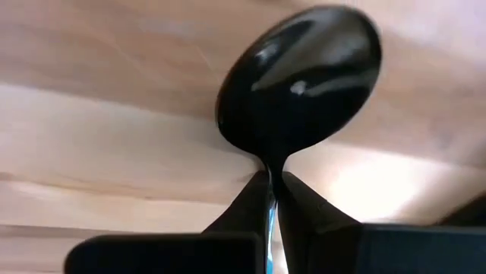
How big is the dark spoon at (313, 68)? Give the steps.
Real size: about 5.9 cm
Endpoints: (236, 146), (366, 16)
Size in the image = sqrt((366 - 236)^2 + (146 - 16)^2) = 184 px
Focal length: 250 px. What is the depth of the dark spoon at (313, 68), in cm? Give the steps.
Distance = focal length * real size / size in the image = 250 * 5.9 / 184 = 8.0 cm
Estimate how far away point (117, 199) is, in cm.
11.4
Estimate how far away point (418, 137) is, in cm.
9.9
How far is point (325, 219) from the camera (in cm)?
6.2
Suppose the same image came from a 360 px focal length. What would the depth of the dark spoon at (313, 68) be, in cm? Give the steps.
Distance = focal length * real size / size in the image = 360 * 5.9 / 184 = 11.5 cm
